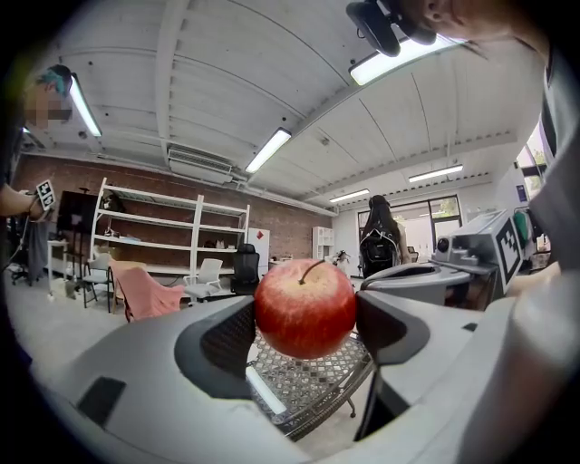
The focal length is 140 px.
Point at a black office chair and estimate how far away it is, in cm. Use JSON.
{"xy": [245, 268], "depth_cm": 207.1}
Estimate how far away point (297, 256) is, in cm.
404.6
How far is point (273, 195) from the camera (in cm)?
322.7
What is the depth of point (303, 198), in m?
4.072
